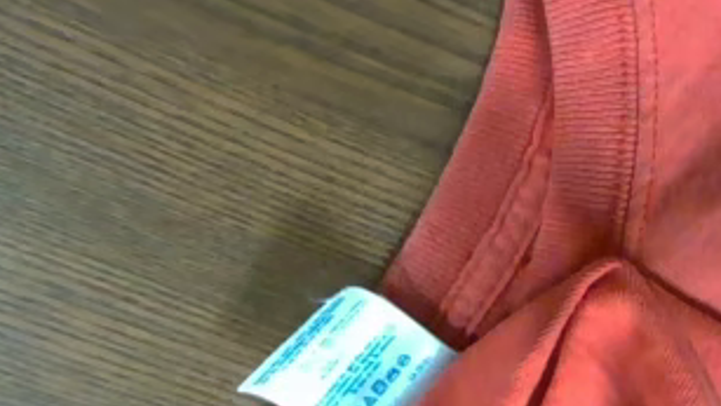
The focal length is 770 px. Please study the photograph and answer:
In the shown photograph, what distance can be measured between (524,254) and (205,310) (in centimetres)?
7.3

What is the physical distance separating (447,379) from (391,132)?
0.055 meters

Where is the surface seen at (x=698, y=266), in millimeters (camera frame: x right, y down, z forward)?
(75, 14, 160)

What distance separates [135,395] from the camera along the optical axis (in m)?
0.178

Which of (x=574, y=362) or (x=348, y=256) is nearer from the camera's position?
(x=574, y=362)

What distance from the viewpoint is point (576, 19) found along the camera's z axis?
0.156 metres

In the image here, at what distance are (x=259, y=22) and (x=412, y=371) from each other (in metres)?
0.083

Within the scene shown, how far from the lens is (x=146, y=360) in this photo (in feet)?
0.581

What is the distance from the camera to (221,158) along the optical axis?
17.1 centimetres

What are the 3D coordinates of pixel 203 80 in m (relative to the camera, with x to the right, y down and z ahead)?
(-0.032, -0.026, 0.168)

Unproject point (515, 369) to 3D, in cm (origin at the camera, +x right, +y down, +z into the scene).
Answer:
(3.2, 3.4, 15.2)

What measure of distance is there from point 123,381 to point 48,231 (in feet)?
0.119

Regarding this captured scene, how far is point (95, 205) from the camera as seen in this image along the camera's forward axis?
172mm

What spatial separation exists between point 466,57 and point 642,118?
0.041 metres

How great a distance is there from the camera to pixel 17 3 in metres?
0.165

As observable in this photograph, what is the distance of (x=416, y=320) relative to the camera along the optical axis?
17.6 cm

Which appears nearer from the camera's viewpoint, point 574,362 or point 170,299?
point 574,362

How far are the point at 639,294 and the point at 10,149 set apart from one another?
0.133 metres

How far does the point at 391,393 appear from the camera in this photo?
172 millimetres

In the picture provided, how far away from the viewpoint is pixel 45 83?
16.8cm

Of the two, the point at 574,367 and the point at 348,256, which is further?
the point at 348,256
